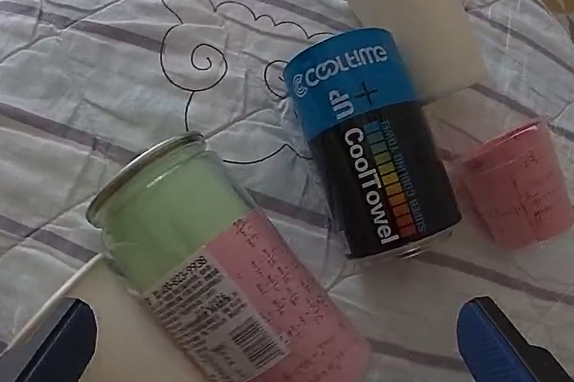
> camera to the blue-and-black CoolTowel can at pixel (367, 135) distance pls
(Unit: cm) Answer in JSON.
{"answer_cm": 19.8}
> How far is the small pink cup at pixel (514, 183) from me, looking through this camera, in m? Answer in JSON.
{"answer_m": 0.214}
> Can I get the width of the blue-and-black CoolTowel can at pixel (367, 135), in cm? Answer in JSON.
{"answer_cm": 5.8}
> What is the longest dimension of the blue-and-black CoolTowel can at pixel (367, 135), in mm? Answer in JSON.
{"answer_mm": 109}
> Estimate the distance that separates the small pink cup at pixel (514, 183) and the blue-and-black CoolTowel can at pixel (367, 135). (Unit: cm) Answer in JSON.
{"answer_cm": 9.3}
